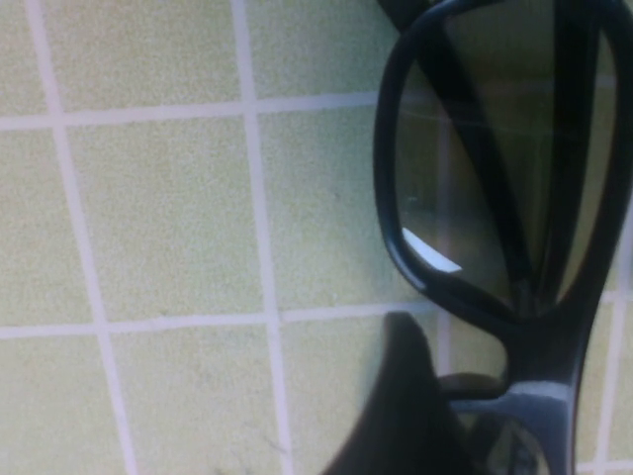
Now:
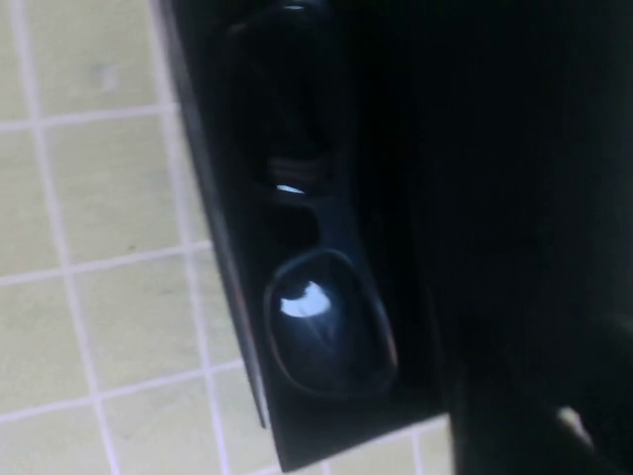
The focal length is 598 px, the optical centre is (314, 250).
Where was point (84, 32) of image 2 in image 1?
out of view
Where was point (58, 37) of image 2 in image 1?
out of view
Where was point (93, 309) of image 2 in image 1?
out of view
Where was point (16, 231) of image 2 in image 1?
out of view
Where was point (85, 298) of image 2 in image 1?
out of view
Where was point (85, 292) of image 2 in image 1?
out of view
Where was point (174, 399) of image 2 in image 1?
out of view
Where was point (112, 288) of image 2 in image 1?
out of view
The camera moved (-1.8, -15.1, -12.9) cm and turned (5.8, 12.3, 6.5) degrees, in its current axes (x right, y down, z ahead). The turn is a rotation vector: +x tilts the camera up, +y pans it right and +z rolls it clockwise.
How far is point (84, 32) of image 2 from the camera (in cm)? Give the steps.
Match in image 1: out of view, so can't triangulate
Estimated depth: about 18.1 cm
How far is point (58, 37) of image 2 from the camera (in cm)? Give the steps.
Match in image 1: out of view, so can't triangulate
Estimated depth: about 17.9 cm
